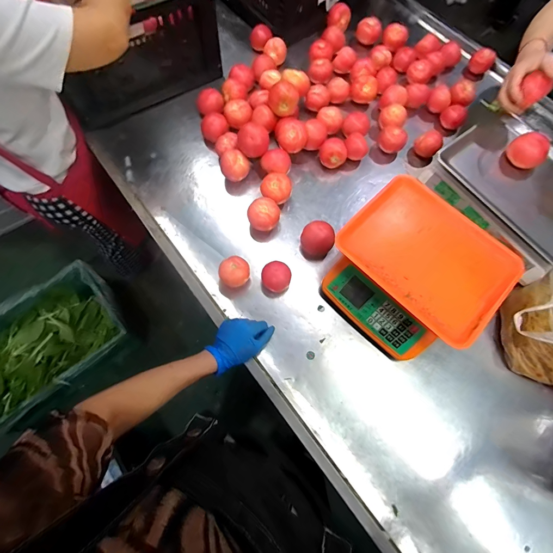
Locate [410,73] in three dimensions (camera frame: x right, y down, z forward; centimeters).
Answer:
(36.4, -55.1, 84.1)

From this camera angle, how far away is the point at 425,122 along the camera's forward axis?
849mm

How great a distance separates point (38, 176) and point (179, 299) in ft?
2.60

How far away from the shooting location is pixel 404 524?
523 millimetres

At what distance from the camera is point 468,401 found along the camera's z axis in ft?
1.95

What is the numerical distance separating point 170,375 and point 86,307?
105.2cm

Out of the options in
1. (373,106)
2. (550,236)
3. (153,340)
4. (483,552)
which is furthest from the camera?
(153,340)

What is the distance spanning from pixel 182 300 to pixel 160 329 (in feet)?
0.53

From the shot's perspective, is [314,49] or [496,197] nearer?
[496,197]

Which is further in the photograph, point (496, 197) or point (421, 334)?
point (496, 197)

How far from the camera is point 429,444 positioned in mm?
562

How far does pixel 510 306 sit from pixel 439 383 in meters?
0.22

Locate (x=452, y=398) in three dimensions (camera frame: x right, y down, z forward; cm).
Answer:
(33.6, 23.3, 59.2)

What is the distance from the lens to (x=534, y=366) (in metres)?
0.58

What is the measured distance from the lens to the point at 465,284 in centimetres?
56.8

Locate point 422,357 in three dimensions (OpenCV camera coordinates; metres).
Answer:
(0.293, 0.164, 0.623)

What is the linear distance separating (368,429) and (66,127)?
885 millimetres

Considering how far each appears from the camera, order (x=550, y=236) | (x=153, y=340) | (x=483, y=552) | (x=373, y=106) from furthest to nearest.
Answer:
(x=153, y=340) > (x=373, y=106) > (x=550, y=236) > (x=483, y=552)

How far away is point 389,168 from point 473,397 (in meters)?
0.55

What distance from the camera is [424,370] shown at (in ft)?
2.02

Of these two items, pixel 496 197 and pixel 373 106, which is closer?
pixel 496 197

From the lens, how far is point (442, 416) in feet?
1.89

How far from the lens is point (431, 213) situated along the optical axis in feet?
2.01
